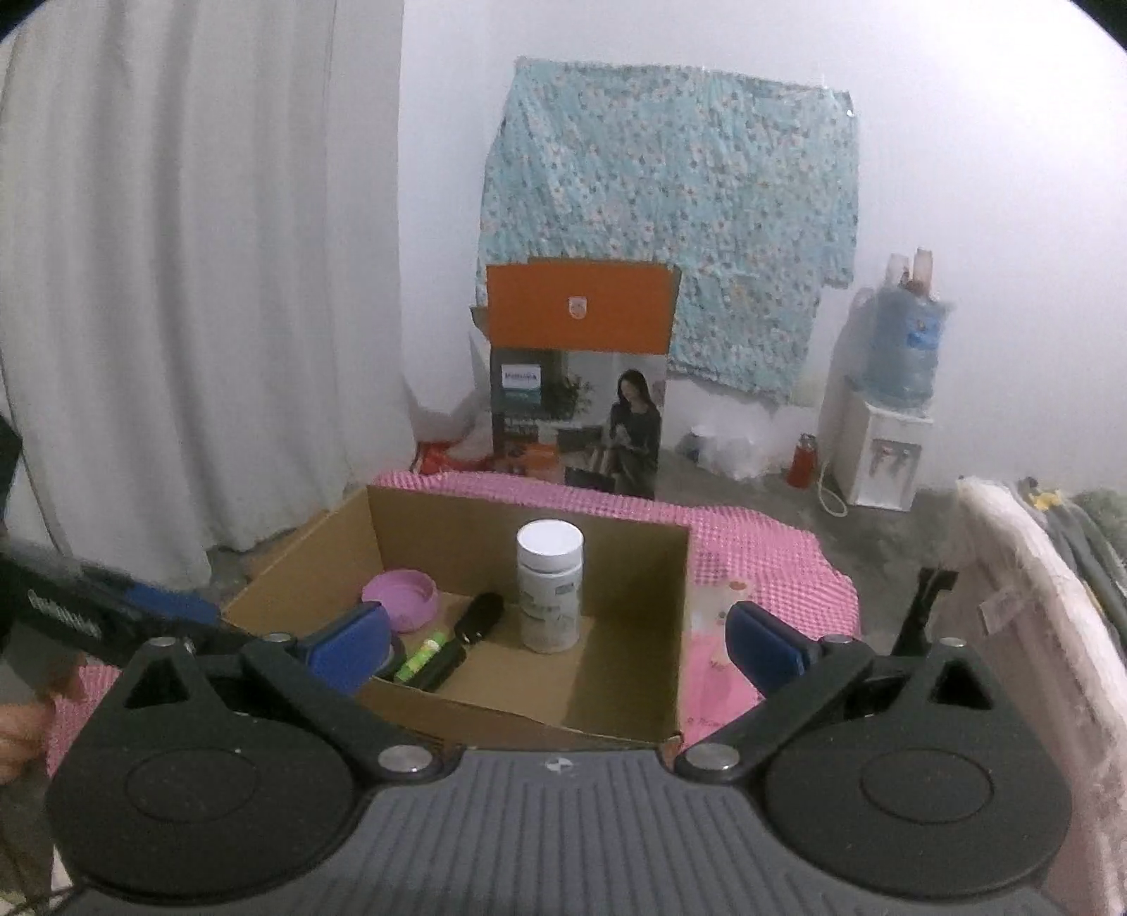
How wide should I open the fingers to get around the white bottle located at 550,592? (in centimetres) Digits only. 4.9
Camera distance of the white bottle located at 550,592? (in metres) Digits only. 0.387
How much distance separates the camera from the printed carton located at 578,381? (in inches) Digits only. 47.7
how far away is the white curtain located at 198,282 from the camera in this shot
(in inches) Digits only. 37.1
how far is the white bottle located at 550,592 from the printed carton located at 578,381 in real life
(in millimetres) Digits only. 884
